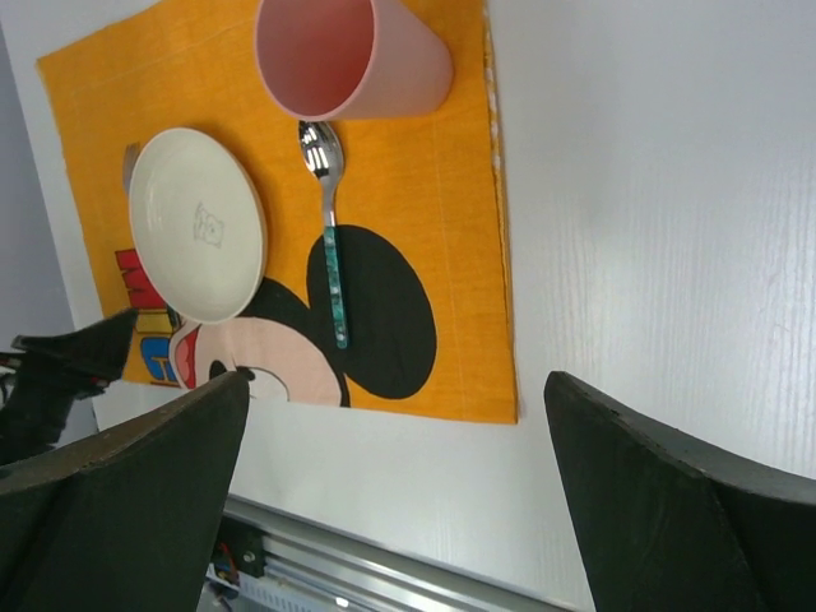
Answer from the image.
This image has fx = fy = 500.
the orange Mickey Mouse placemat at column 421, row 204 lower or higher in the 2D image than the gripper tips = Higher
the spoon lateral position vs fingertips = Left: 0.067m
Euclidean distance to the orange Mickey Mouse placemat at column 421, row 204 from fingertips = 0.275m
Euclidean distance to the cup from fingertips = 0.274m
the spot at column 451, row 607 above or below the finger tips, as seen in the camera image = Below
